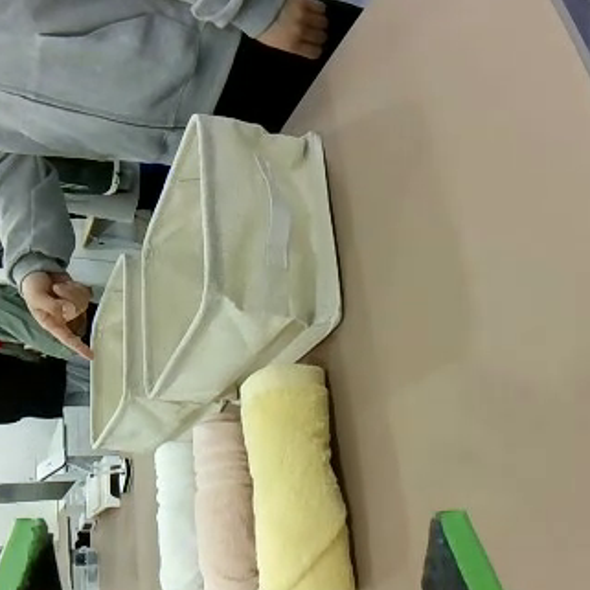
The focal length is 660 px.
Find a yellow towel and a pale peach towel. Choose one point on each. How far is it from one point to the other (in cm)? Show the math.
Yellow towel: pixel (302, 537), depth ≈ 53.2 cm
Pale peach towel: pixel (225, 530), depth ≈ 68.8 cm
Gap in the image plane ≈ 7.8 cm
Depth gap = 68.8 - 53.2 = 15.6 cm
Straight-line distance = √(gap in the image plane² + depth gap²) = √(7.8² + 15.6²) = 17.4 cm
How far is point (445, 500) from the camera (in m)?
0.441
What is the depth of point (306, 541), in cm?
52.9
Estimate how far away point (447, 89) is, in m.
0.465
